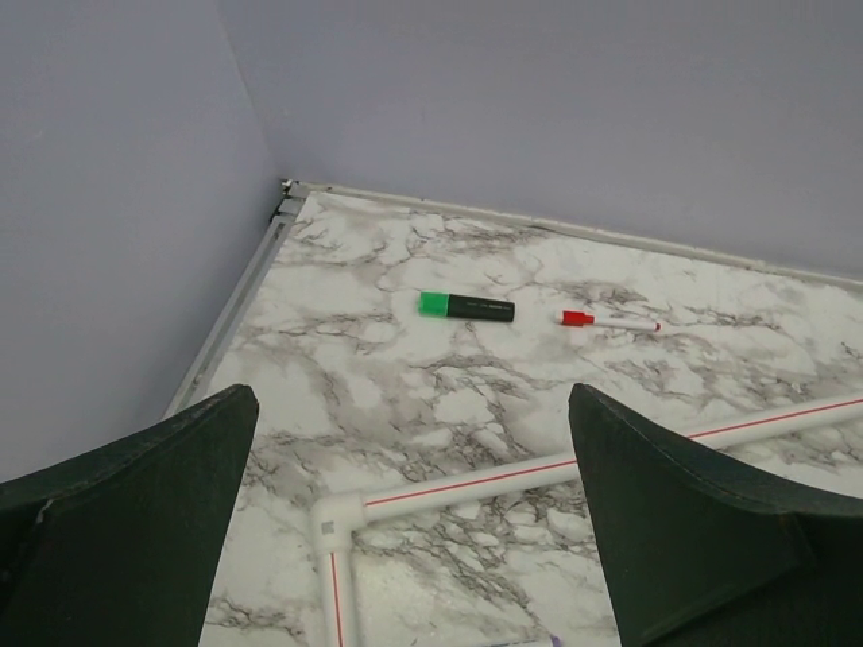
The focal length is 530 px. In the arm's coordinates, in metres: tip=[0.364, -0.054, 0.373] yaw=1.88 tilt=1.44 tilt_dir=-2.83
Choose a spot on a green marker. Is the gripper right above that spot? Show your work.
Green marker: at (467, 307)
Spot straight below the gripper: (433, 575)
Error right in the image ≈ 0.037 m
Error up in the image ≈ 0.266 m
Image right, in the arm's axes = (cos(yaw), sin(yaw)) = (cos(1.88), sin(1.88)) = (-0.304, 0.953)
Image up, in the arm's axes = (-sin(yaw), cos(yaw)) = (-0.953, -0.304)
Move = error right × image right + error up × image up = 0.037 × (-0.304, 0.953) + 0.266 × (-0.953, -0.304) = (-0.265, -0.046) m
Target = tip + move = (0.364, -0.054) + (-0.265, -0.046) = (0.099, -0.100) m
Length of the move = √((-0.265)² + (-0.046)²) = 0.269 m
Lined up (within 0.02 m)? 0.269 ≥ 0.02, so no
